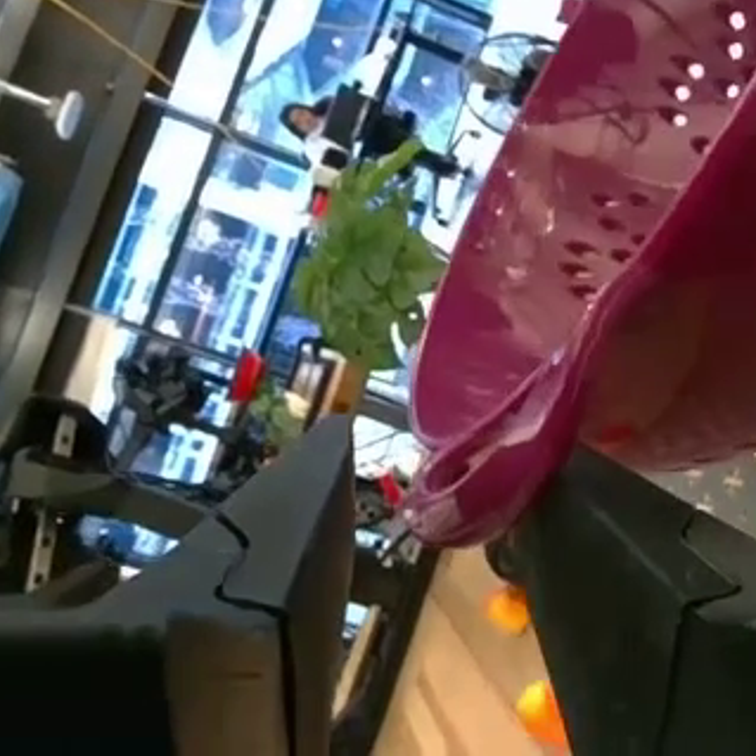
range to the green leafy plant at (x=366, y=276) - 0.624 m
